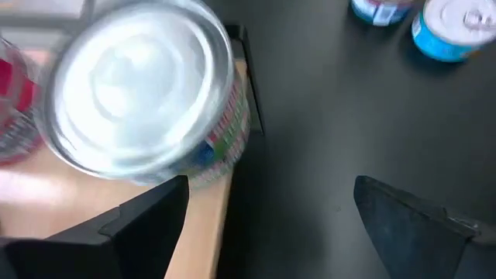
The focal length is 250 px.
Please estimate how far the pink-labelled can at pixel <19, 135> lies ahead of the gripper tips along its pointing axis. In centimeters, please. about 5.0 cm
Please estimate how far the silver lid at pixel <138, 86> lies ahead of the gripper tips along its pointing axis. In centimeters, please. about 0.8 cm
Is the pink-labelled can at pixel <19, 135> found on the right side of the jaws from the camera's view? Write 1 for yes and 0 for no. 0
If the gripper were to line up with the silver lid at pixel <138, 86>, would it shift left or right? left
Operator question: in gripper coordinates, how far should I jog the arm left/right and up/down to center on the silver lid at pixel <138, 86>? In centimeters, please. left by 5.6 cm, up by 4.2 cm
